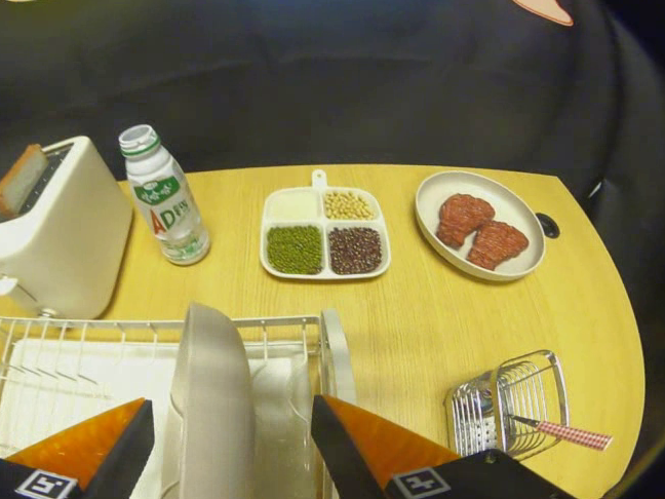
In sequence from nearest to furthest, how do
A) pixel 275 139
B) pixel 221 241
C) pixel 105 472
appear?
1. pixel 105 472
2. pixel 221 241
3. pixel 275 139

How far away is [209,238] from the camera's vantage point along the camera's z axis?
16.91 inches

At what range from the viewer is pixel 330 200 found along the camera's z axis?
0.474 metres

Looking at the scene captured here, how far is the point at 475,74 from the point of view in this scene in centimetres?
49.5

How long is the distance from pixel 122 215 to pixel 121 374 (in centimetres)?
25.4

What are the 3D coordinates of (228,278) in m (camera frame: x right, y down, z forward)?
(-0.124, 0.040, 0.387)

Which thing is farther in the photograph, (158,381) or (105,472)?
(158,381)

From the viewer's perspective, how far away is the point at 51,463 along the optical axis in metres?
0.053

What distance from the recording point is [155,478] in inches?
8.23

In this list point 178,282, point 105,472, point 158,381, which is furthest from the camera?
point 178,282

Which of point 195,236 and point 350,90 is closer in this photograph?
point 195,236

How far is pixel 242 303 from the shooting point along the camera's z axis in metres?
0.365

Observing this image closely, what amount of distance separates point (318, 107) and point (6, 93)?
0.568 meters

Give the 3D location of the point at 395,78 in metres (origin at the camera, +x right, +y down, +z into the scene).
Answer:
(0.129, -0.330, 0.502)

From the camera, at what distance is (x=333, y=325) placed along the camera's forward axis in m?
0.242

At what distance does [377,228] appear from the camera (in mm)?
444

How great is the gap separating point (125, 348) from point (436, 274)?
1.252 feet

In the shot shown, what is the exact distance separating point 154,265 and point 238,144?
0.304 meters

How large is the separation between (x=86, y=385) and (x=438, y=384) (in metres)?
0.380

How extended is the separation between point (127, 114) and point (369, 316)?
525 millimetres

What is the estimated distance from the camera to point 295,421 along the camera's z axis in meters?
0.270

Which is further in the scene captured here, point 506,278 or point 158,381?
point 506,278

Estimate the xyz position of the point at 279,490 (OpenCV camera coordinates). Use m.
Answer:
(-0.028, 0.243, 0.223)
